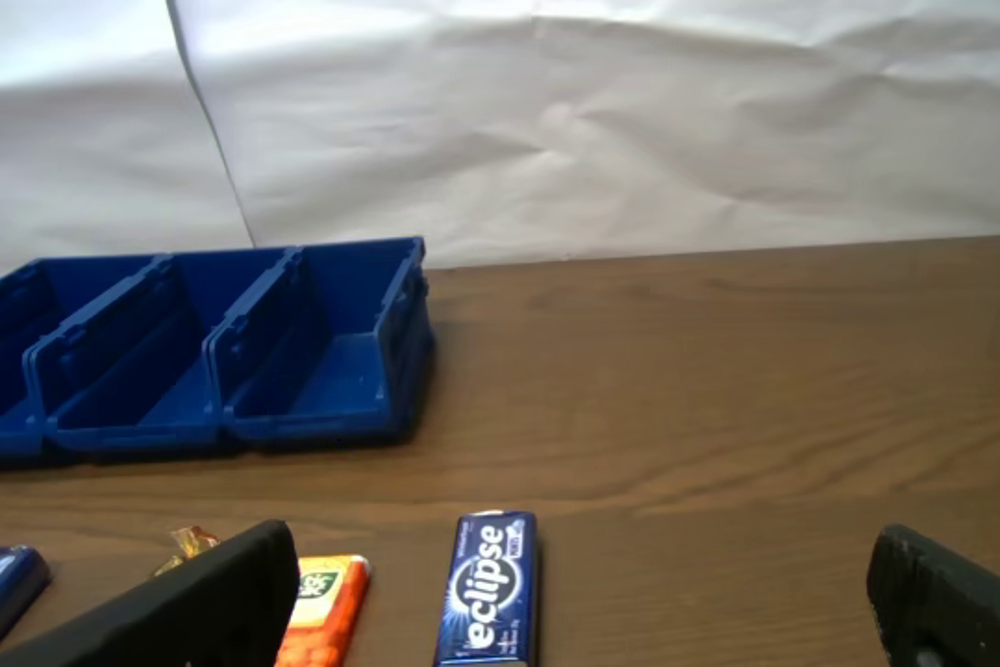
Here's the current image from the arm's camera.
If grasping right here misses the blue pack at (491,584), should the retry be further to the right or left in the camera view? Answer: left
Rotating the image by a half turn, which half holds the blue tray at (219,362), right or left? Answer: right
